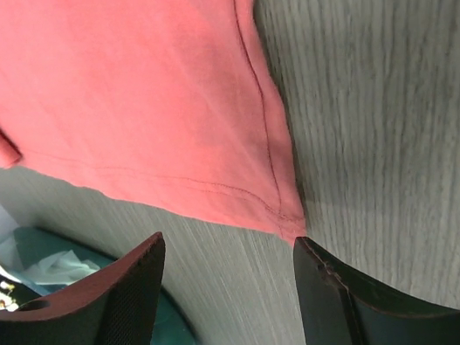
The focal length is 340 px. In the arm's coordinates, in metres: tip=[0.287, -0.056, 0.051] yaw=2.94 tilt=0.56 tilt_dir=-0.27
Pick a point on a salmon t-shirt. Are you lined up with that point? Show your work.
Salmon t-shirt: pixel (135, 94)
Spot straight below the gripper: (266, 194)
Gap right in the image ≈ -0.080 m
Gap up in the image ≈ 0.027 m
Image right, in the arm's axes = (cos(yaw), sin(yaw)) = (cos(2.94), sin(2.94)) = (-0.980, 0.200)
Image up, in the arm's axes = (-sin(yaw), cos(yaw)) = (-0.200, -0.980)
Move = gap right × image right + gap up × image up = -0.080 × (-0.980, 0.200) + 0.027 × (-0.200, -0.980) = (0.073, -0.042) m
Target = tip + move = (0.287, -0.056) + (0.073, -0.042) = (0.360, -0.098) m
Length of the move = √(0.073² + (-0.042)²) = 0.084 m
Lined up (within 0.02 m)? 0.084 ≥ 0.02, so no
